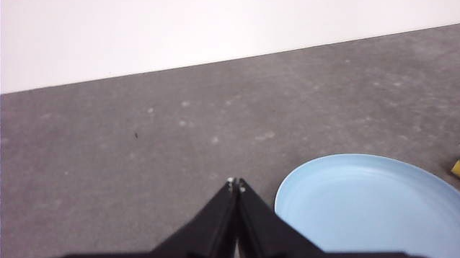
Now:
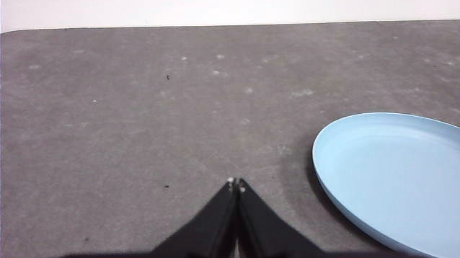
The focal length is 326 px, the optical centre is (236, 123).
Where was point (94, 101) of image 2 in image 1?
[66, 173]
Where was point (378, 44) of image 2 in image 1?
[332, 71]
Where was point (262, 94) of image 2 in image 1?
[227, 143]
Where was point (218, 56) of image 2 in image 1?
[183, 104]
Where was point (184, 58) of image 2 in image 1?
[151, 110]
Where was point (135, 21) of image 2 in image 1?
[99, 73]
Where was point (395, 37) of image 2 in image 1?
[347, 61]
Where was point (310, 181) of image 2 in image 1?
hidden
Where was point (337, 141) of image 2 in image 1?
[297, 190]
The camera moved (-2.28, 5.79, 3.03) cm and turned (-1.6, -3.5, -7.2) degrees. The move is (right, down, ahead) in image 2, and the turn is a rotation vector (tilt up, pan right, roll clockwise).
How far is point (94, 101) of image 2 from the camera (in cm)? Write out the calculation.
Match in image 1: (66, 173)
Lens distortion: small
Corrected for the turn = (66, 173) rotated by (1.6, 3.5, 7.2) degrees = (87, 143)
Disparity in y = 143 - 101 = 42 px
Pixels from centre = 143 - 123 = 20 px
Depth = (focal length × move down - pixels from centre × move ahead) / disparity = (326 × 5.79 - 20 × 3.03) / 42 = (1887.54 - 60.6) / 42 = 1826.94 / 42 = 43.5 cm
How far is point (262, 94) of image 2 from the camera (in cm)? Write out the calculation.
Match in image 1: (227, 143)
Lens distortion: small
Corrected for the turn = (227, 143) rotated by (1.6, 3.5, 7.2) degrees = (245, 134)
Disparity in y = 134 - 94 = 40 px
Pixels from centre = 134 - 123 = 11 px
Depth = (focal length × move down - pixels from centre × move ahead) / disparity = (326 × 5.79 - 11 × 3.03) / 40 = (1887.54 - 33.33) / 40 = 1854.21 / 40 = 46.4 cm
